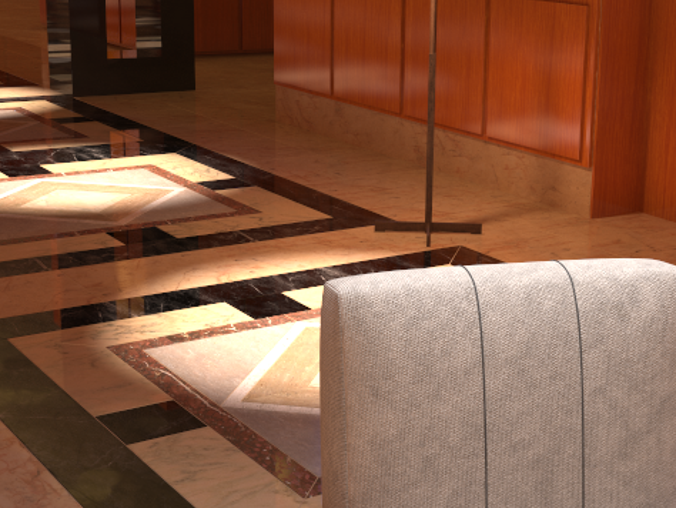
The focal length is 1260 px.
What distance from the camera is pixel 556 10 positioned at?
20.1ft

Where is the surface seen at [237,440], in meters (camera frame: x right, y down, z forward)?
(-0.28, 0.52, 3.61)

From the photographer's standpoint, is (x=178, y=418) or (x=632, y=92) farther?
(x=632, y=92)

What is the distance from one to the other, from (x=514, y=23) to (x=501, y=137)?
61cm

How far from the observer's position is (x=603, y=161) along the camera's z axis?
6119 millimetres

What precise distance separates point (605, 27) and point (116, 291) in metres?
2.62

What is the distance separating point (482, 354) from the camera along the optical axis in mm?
1733

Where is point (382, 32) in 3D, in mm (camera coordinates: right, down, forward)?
(267, -1315, 7483)

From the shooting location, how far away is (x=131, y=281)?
5105 millimetres

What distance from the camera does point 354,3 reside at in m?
7.71

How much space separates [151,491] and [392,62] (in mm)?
4539

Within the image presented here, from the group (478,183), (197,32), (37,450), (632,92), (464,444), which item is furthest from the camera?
(197,32)

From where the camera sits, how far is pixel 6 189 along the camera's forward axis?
6.69 m

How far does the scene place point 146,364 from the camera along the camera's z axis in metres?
4.20

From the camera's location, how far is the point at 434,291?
1739 mm

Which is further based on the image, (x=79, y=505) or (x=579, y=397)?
(x=79, y=505)

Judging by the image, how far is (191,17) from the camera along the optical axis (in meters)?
10.1

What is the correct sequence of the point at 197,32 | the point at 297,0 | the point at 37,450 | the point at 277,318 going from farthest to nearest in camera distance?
the point at 197,32 > the point at 297,0 > the point at 277,318 > the point at 37,450

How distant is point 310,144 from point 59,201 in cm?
202

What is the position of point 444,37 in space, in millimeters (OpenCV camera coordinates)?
(587, -1197, 6955)

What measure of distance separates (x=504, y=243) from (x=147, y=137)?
321cm

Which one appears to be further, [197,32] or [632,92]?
[197,32]

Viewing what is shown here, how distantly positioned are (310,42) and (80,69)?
2.27m
